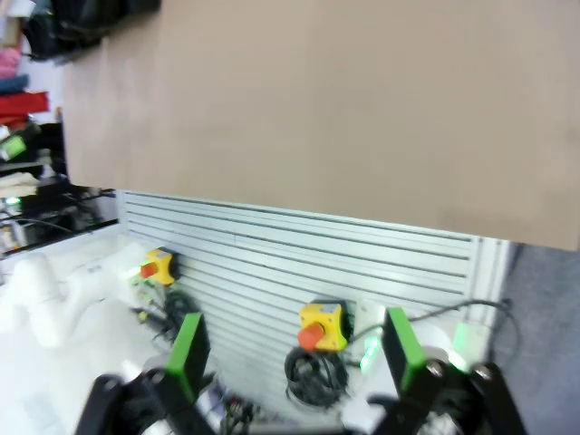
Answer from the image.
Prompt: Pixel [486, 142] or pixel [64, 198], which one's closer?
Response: pixel [486, 142]

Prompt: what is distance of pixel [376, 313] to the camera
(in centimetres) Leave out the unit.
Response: 56.7

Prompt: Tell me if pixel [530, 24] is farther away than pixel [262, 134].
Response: no

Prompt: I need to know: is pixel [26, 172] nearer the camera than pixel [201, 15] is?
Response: no

